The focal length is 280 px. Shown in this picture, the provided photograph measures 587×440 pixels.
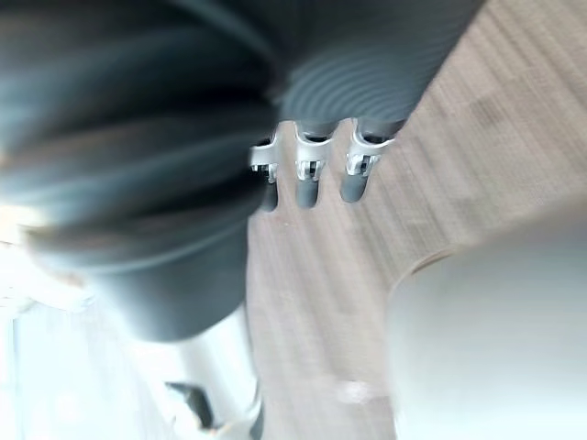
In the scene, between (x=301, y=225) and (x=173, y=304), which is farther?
(x=301, y=225)

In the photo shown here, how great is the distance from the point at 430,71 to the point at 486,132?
522mm

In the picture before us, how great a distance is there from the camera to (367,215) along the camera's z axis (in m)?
0.591

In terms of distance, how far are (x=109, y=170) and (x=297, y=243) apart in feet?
2.118

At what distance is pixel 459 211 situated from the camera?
49.6 cm

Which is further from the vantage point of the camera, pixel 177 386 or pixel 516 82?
pixel 516 82

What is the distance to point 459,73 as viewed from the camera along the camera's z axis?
20.11 inches

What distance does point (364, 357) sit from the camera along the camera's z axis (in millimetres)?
577

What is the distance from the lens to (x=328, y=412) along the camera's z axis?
615mm

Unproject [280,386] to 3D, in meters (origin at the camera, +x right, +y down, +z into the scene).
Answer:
(-0.016, 0.387, 0.693)

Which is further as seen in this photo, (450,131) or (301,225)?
(301,225)

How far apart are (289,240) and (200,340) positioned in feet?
2.087

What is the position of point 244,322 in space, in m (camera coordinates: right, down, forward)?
(-0.012, 0.027, 0.081)

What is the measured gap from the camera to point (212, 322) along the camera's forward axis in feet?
0.222

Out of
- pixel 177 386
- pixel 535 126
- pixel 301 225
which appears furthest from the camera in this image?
pixel 301 225

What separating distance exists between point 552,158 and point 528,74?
14.7 cm

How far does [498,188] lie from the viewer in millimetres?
467

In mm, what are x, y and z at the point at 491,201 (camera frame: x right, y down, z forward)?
(347, -51, 471)

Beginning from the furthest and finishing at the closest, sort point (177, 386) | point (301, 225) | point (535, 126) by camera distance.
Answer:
point (301, 225) → point (535, 126) → point (177, 386)

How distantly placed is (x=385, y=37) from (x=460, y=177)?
52.5 cm

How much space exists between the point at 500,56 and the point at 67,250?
2.187 feet

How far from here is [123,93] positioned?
1.65 inches

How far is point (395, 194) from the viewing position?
56.0cm
